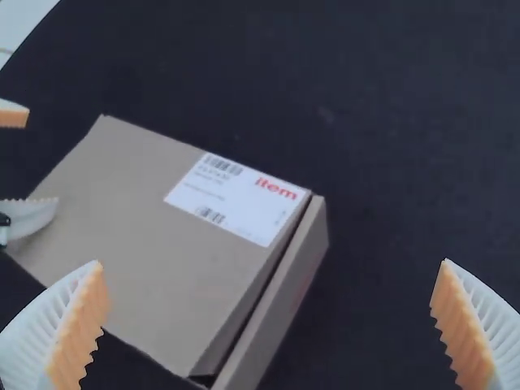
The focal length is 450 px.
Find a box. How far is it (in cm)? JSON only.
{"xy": [210, 245], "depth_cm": 25.1}
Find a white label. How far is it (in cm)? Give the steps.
Location: (248, 202)
Endpoints: (221, 227), (247, 167)
Size in the image = √((247 - 221)² + (227 - 167)²) = 65 px
Physical size ≈ 4.0 cm
Distance = focal length · physical size / size in the image = 450 · 4.0 / 65 = 27.7 cm
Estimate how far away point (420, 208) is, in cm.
33.4
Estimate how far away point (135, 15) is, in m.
0.50
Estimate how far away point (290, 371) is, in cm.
30.0
